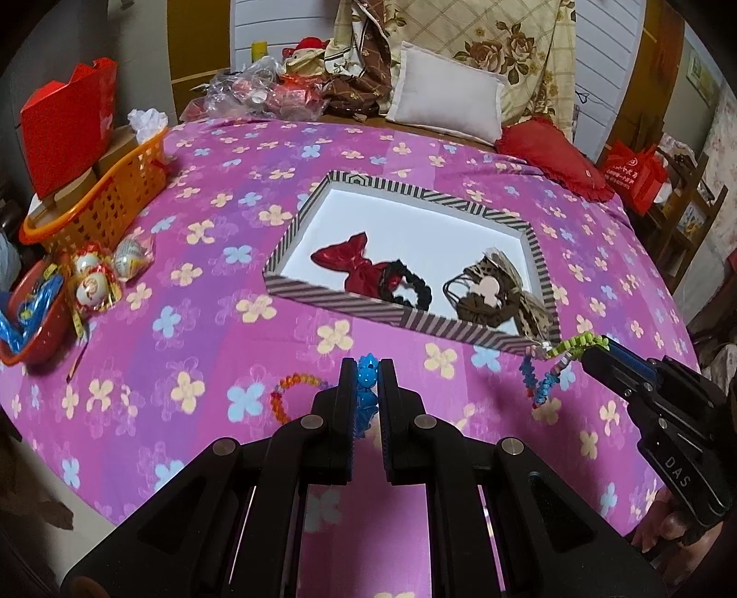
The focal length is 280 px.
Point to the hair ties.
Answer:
(405, 288)

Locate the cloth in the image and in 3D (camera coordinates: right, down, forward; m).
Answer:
(207, 285), at (-0.183, -0.018, 0.295)

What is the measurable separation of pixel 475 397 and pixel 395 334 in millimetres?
102

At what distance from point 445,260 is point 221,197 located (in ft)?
1.19

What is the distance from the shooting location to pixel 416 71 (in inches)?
29.03

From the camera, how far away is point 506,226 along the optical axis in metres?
0.40

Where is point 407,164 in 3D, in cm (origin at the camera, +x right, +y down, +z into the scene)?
(8.5, -27.0, 51.3)

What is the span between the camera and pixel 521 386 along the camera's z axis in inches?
10.17

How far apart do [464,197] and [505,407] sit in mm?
372

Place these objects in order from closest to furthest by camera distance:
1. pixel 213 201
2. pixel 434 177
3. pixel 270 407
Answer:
pixel 270 407
pixel 213 201
pixel 434 177

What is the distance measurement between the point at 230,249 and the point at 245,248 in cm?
2.2

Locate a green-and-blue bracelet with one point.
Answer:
(550, 376)

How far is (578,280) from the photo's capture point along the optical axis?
375 mm

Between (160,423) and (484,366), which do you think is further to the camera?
(484,366)

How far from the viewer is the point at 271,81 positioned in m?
0.69

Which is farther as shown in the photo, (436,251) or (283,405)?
(436,251)

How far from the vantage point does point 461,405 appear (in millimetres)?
244

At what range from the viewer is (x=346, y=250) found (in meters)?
0.32

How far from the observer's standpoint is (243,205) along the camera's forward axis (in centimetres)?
39.2

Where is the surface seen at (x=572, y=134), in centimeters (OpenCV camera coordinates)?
(93.4, -74.9, 84.9)
